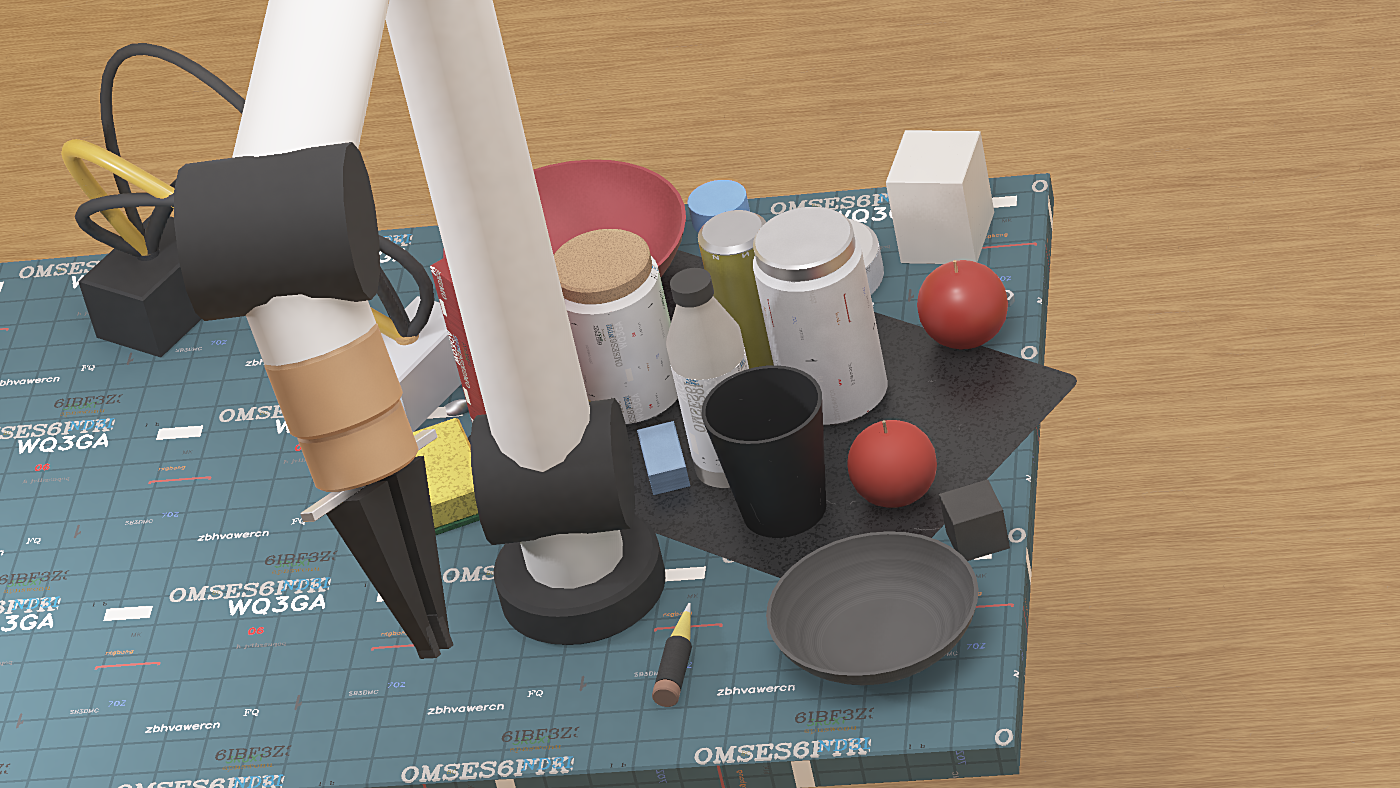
the jar at pixel (618,321) distance from viewpoint: 3.41 m
Distance (the box at pixel (940,196), the marker at pixel (674,663)): 0.49 m
the box at pixel (940,196) depth from viewpoint: 3.52 m
viewer distance to the marker at pixel (674,663): 3.23 m
